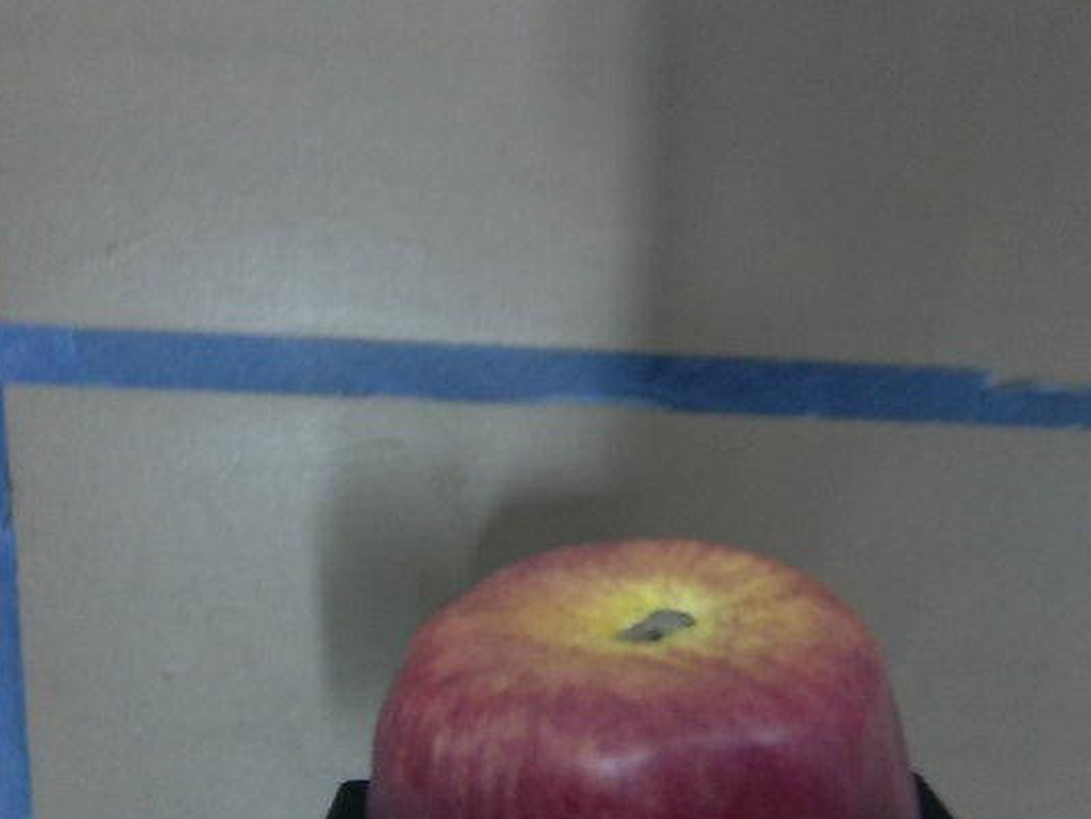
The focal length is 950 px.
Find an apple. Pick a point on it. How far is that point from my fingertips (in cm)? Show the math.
Where the fingertips would meet: at (625, 811), depth ≈ 16.0 cm
Apple: at (639, 748), depth ≈ 11.9 cm
Forward = object depth − fingertip depth = 11.9 − 16.0 = -4.1 cm
Right of the fingertips ≈ -0.1 cm
Down from the fingertips ≈ -2.3 cm
Total distance = √(forward² + right² + down²) = √((-4.1)² + (-0.1)² + (-2.3)²) = 4.7 cm
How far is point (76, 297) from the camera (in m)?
0.154
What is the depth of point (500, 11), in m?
0.146
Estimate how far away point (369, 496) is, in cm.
16.5
